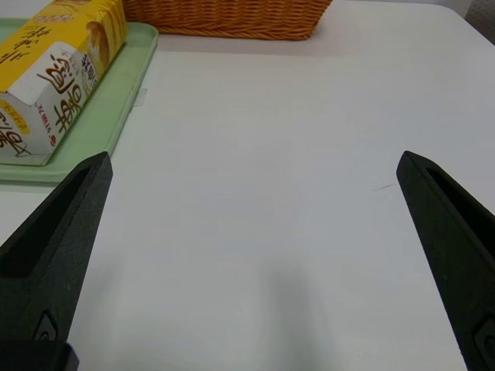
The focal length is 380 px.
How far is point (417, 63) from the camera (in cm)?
41.5
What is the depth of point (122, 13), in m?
0.395
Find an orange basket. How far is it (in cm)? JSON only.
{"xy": [226, 3], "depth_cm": 40.8}
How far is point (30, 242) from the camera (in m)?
0.083
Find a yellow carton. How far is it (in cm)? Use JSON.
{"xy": [13, 104], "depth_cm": 23.2}
